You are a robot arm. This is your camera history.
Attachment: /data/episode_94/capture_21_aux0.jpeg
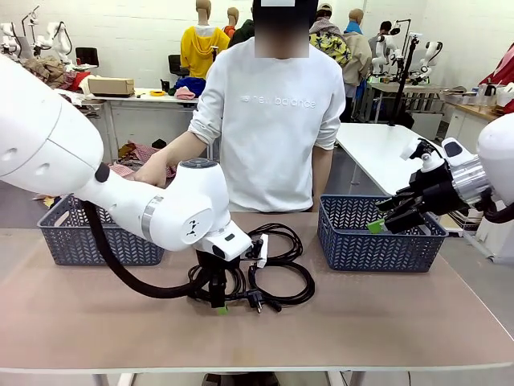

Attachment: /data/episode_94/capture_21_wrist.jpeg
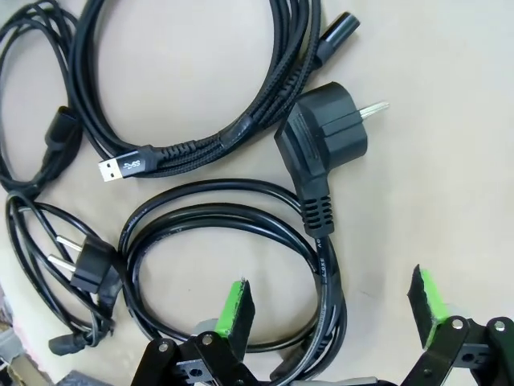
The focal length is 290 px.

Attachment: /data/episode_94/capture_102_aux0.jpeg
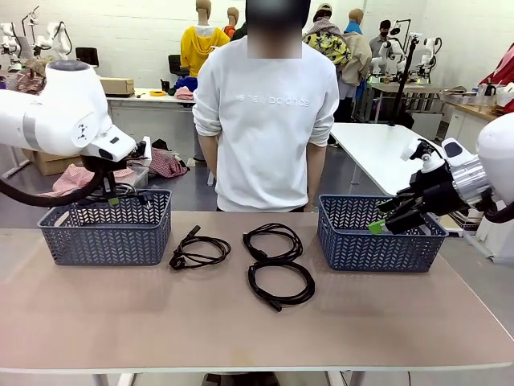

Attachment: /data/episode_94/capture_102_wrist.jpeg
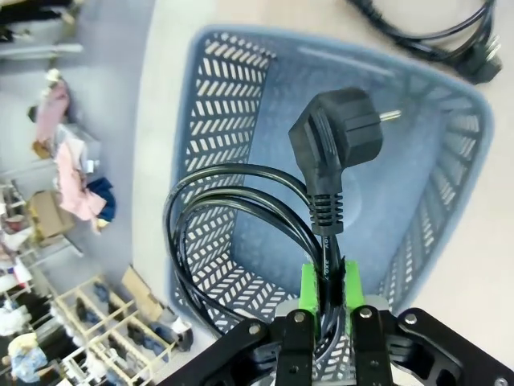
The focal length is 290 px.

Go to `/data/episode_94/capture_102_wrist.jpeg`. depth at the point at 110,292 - 92 inches
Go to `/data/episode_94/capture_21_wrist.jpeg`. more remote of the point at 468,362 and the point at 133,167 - the point at 133,167
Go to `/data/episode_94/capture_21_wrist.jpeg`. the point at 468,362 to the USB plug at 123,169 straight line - 7 inches
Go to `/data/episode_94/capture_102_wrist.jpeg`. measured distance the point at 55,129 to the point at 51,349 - 148 inches
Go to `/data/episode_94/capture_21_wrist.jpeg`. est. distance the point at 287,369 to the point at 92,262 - 6 inches
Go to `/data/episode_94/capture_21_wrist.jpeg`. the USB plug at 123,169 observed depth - 6 inches
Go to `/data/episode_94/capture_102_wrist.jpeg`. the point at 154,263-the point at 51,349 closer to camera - the point at 154,263
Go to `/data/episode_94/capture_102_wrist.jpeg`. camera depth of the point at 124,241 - 81 inches
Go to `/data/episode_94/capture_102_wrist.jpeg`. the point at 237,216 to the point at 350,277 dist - 11 inches
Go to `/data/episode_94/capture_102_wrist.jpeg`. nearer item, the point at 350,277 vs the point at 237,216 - the point at 350,277
